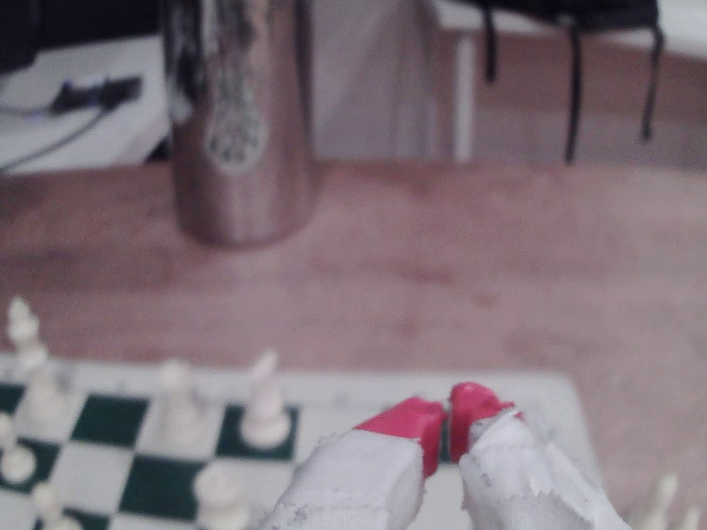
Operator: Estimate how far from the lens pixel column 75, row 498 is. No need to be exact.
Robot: 0.19m.
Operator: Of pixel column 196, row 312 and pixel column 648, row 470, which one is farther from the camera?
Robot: Pixel column 196, row 312.
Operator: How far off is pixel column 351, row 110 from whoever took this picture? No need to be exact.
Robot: 1.27m.
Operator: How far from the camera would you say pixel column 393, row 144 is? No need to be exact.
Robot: 1.30m.
